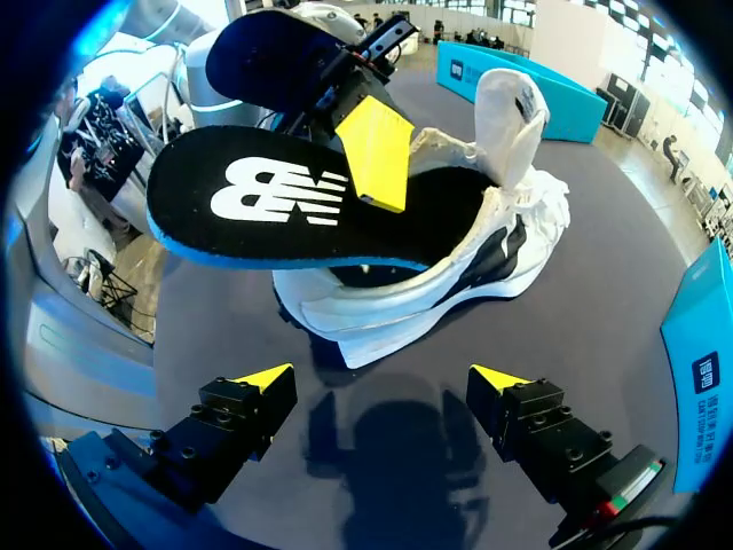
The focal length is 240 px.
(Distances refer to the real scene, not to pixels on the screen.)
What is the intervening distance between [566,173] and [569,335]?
0.296 meters

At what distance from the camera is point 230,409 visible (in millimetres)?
63

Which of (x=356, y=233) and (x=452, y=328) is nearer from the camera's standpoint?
(x=356, y=233)

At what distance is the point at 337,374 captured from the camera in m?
0.180

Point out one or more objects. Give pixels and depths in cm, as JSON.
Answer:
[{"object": "insole", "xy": [265, 201], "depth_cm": 5.9}]

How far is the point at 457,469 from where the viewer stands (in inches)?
5.38

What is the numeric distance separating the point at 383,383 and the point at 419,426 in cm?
4.5

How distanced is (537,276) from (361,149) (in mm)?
217

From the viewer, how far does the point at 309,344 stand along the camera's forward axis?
0.192m

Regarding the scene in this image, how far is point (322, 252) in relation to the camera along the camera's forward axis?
69 millimetres

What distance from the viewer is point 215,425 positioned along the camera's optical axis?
0.053 metres

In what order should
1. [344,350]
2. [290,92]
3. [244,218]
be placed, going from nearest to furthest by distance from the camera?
[244,218]
[290,92]
[344,350]

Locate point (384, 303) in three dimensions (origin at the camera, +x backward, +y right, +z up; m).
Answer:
(-0.121, 0.001, -0.011)

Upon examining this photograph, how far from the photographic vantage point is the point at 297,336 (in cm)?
19.6

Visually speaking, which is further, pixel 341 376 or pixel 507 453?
pixel 341 376

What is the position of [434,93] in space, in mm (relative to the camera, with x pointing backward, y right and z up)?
(-449, 128, 464)

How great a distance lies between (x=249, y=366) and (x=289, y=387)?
0.104m

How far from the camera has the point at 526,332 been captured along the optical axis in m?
0.184
